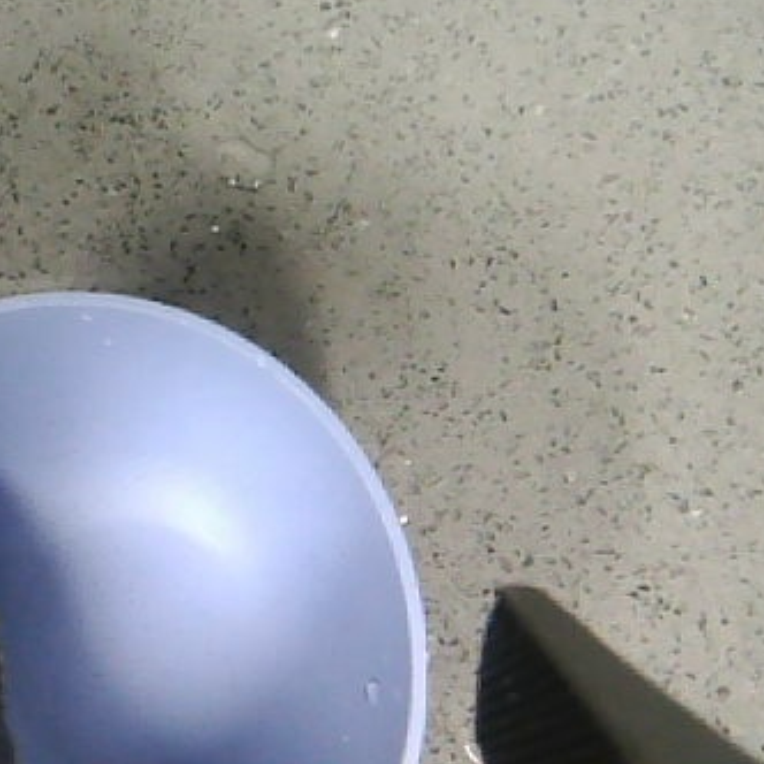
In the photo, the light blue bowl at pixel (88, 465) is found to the left of the gripper.
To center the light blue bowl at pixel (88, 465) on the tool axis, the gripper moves 4.0 cm left and 5.5 cm down.
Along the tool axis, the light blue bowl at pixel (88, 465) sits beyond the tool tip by 17.0 cm.
